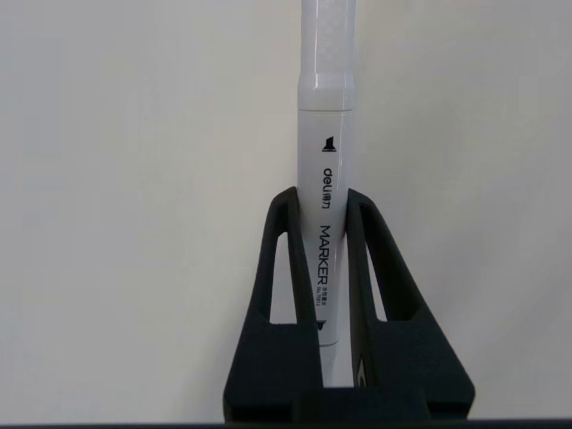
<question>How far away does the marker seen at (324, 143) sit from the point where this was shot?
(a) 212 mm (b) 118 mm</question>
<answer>(b)</answer>
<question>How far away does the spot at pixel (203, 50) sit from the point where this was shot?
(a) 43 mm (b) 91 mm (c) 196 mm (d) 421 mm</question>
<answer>(c)</answer>
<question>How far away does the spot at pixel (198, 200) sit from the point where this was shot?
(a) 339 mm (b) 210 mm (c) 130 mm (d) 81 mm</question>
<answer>(b)</answer>
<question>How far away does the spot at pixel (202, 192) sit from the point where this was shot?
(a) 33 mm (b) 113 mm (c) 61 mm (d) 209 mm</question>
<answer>(d)</answer>
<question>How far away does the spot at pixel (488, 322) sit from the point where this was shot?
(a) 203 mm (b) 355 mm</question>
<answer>(a)</answer>
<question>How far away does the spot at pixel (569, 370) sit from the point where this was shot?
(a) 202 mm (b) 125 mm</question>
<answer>(a)</answer>
